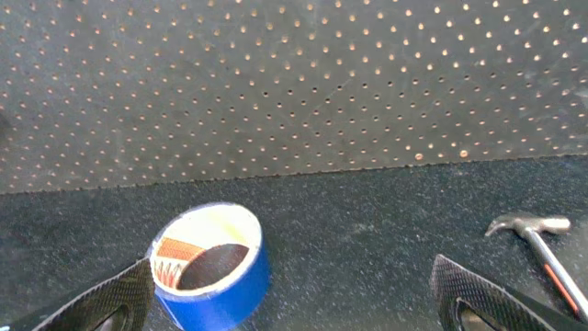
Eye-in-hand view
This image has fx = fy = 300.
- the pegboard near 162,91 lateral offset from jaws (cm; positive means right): -14.3
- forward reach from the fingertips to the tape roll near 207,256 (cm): 13.5
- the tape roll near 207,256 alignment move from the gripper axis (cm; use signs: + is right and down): [-8.3, 13.3]
